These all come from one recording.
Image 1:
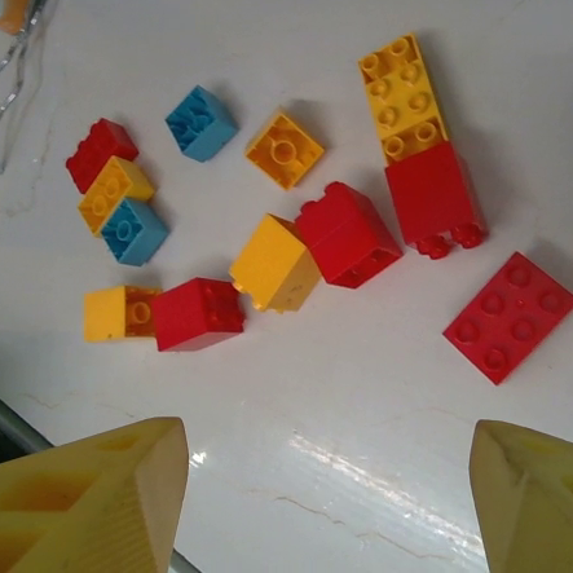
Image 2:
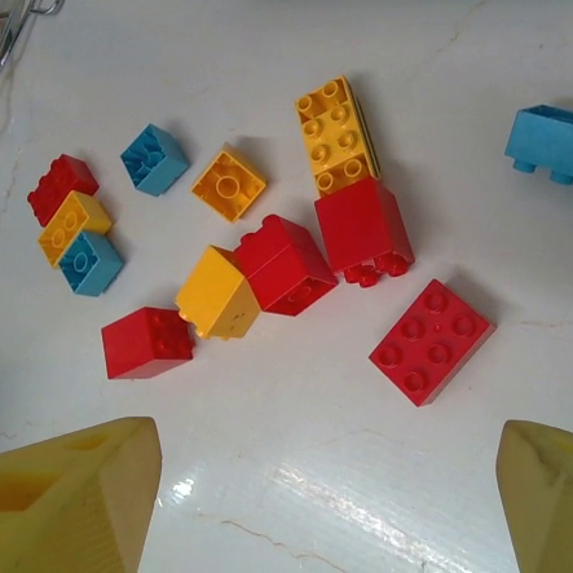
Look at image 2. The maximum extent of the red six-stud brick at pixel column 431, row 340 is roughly 4.7 centimeters.
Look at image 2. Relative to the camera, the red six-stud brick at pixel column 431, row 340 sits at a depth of 22.2 centimeters.
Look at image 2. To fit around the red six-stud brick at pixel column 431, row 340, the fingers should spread 3.3 centimeters.
